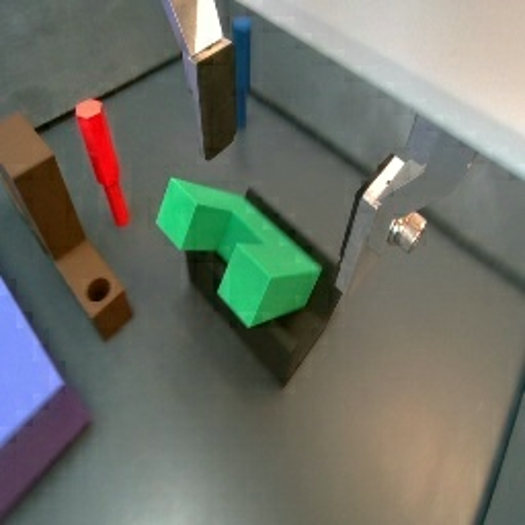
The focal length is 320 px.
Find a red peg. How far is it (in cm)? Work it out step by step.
Location: (91, 122)
Endpoints: (92, 166), (115, 159)
Span in pixels = sqrt((115 - 92)^2 + (166 - 159)^2) = 24 px
Physical span: about 2.1 cm
Depth = focal length * physical span / span in pixels = 320 * 2.1 / 24 = 28.0 cm
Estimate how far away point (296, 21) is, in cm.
8.0
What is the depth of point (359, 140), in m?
0.400
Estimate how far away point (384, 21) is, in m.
0.065
